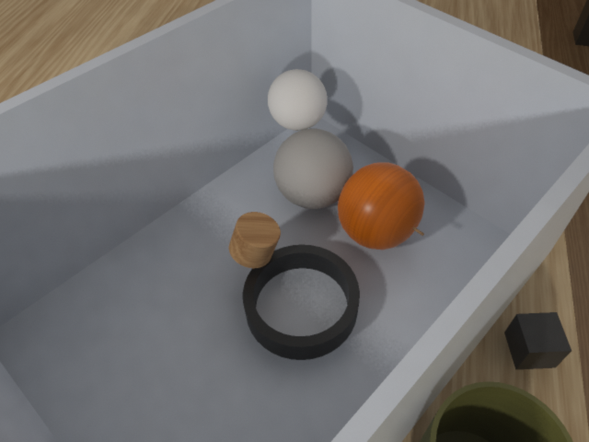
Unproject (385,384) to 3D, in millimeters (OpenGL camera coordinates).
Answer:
(38, -68, -208)

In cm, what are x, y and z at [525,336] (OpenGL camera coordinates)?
(17.1, -8.6, -36.6)

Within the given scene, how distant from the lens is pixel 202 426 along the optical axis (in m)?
0.363

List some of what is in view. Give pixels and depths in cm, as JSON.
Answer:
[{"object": "cube", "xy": [537, 341], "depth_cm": 36.4}, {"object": "ball", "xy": [297, 99], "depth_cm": 43.4}, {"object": "cylinder", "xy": [254, 239], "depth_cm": 39.1}]

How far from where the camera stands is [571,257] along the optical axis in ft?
4.478

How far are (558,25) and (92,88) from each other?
2.266 m

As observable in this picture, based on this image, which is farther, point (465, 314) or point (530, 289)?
point (530, 289)

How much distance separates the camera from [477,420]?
0.331 meters

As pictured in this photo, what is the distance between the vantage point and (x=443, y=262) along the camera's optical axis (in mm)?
443

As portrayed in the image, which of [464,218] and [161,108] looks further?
[464,218]

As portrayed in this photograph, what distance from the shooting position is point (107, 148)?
0.397 meters

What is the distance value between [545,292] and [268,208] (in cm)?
25.9

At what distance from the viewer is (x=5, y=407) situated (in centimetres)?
29.4

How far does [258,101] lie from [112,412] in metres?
0.299

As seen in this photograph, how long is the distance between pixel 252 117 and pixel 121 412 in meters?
0.287

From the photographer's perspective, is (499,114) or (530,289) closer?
(499,114)

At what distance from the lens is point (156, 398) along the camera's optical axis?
1.236ft

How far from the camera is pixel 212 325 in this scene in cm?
41.2
